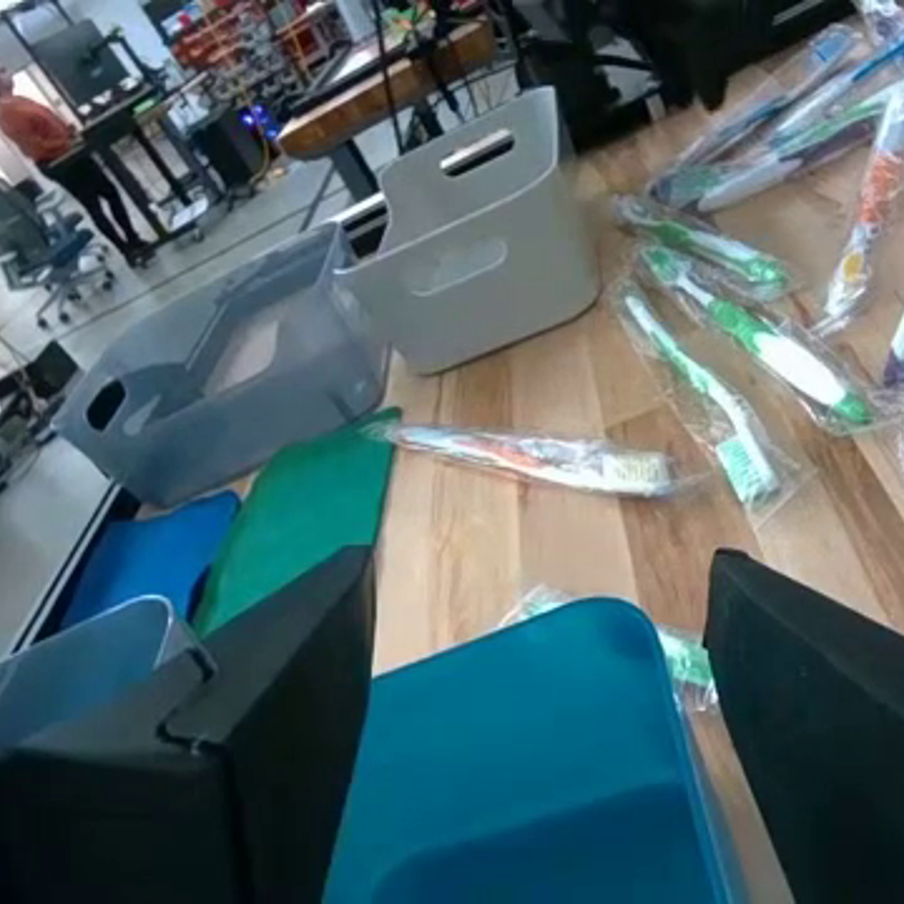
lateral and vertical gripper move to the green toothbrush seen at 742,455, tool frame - Right by 9.0 cm, down by 4.9 cm
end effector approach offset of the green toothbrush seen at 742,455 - 19.6 cm
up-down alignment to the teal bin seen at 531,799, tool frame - Down by 11.7 cm
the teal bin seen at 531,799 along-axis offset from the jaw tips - 9.0 cm
